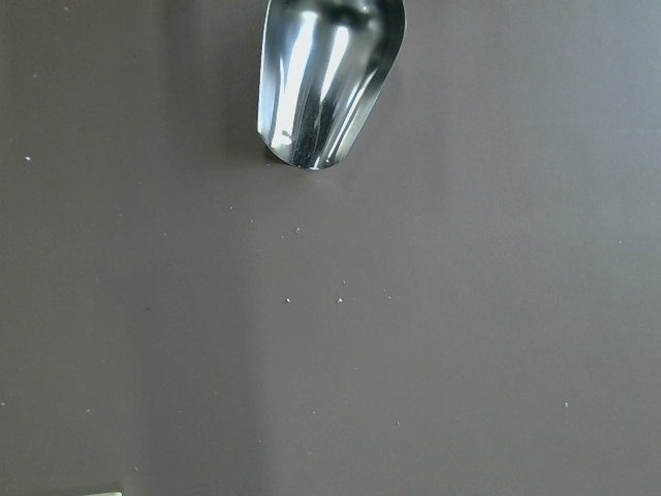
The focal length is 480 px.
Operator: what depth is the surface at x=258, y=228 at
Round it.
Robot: Its depth is about 37 cm.
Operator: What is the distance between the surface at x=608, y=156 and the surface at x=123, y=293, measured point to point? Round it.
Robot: They're about 39 cm apart.
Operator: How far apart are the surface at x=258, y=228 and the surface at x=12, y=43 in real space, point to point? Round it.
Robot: Estimated: 24 cm.
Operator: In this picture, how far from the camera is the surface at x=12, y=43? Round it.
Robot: Its depth is about 36 cm.
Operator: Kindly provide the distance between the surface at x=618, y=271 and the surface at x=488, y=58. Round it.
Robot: Around 19 cm, point to point.
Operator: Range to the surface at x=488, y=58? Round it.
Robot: 37 cm, roughly.
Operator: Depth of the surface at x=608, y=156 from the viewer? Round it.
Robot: It's about 37 cm away.
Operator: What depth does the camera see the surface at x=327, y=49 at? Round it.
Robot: I'd say 34 cm.
